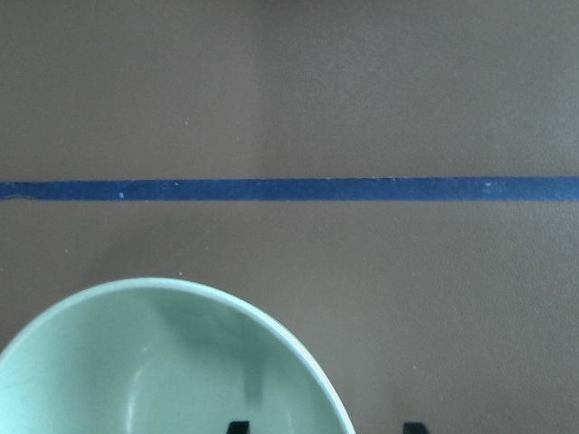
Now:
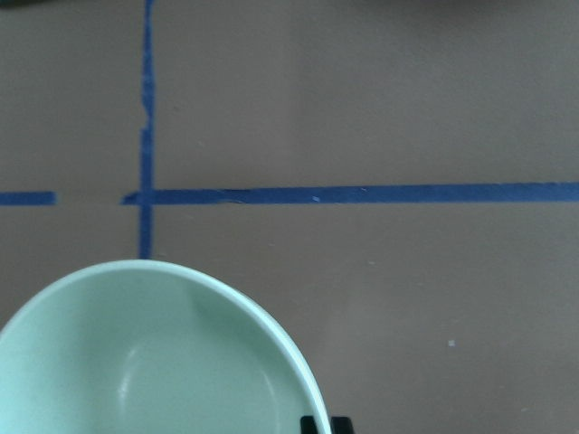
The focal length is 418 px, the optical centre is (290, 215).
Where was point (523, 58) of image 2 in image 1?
[358, 32]
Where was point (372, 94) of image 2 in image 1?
[190, 70]
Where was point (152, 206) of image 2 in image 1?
out of view
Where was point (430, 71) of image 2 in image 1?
[255, 45]
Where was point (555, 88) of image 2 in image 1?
[392, 67]
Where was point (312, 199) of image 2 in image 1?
[118, 195]
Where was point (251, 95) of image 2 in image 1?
[52, 68]
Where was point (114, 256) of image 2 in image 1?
out of view
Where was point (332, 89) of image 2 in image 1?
[145, 62]
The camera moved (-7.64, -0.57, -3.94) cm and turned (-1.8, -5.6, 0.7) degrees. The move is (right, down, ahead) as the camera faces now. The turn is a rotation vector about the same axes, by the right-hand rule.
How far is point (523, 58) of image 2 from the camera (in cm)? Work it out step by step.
Match in image 1: (358, 32)
Lens distortion: small
Corrected for the turn = (358, 32) rotated by (1.8, 5.6, -0.7) degrees = (400, 11)
Disparity in x = 400 - 523 = -123 px
Pixels from centre = 400 - 290 = 110 px
Depth = (focal length · move right - pixels from centre · move ahead) / disparity = (418 · (-7.64) - 110 · (-3.94)) / (-123) = (-3193.52 - (-433.4)) / (-123) = -2760.12 / (-123) = 22.4 cm
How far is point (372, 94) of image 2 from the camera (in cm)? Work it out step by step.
Match in image 1: (190, 70)
Lens distortion: small
Corrected for the turn = (190, 70) rotated by (1.8, 5.6, -0.7) degrees = (230, 59)
Disparity in x = 230 - 372 = -142 px
Pixels from centre = 230 - 290 = -60 px
Depth = (focal length · move right - pixels from centre · move ahead) / disparity = (418 · (-7.64) - (-60) · (-3.94)) / (-142) = (-3193.52 - 236.4) / (-142) = -3429.92 / (-142) = 24.2 cm
